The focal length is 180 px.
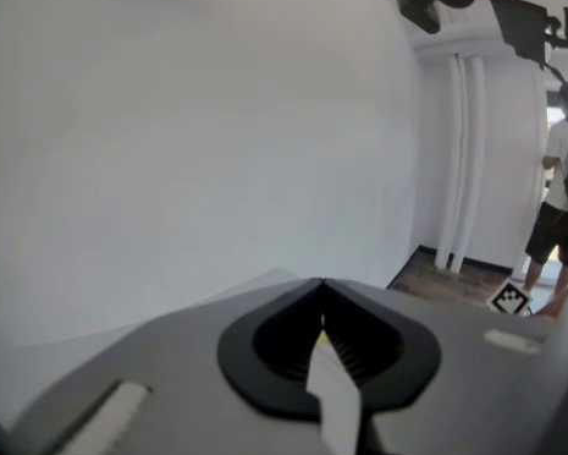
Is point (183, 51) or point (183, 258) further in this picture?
point (183, 258)

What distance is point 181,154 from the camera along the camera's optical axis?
0.333 m

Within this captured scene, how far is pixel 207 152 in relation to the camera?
36.0cm

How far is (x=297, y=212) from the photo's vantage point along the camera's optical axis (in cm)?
56.1

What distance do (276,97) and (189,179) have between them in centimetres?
28.3

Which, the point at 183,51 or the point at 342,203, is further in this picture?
the point at 342,203

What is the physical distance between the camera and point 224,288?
0.495 m

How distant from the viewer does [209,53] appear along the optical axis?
0.272 metres

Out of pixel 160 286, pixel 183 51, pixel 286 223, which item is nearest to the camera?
pixel 183 51

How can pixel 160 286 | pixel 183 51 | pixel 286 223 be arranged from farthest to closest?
pixel 286 223 > pixel 160 286 > pixel 183 51

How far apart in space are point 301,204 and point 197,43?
48.6cm

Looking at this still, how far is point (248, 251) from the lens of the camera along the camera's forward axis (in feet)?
1.663

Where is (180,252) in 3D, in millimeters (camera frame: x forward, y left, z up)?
(401, 231, -60)

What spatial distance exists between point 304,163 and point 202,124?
0.294 meters

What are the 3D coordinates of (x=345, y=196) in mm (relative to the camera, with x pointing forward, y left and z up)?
(664, -231, 116)

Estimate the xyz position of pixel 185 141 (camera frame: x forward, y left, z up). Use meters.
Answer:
(0.327, 0.202, 0.162)

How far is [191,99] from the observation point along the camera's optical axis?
0.980 ft

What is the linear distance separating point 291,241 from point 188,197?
1.072ft

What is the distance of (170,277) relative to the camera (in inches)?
15.92

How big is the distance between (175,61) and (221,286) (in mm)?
520

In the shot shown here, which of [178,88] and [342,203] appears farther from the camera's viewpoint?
[342,203]

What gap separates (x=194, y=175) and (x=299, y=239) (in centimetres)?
36.8

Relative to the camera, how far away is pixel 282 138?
17.47 inches
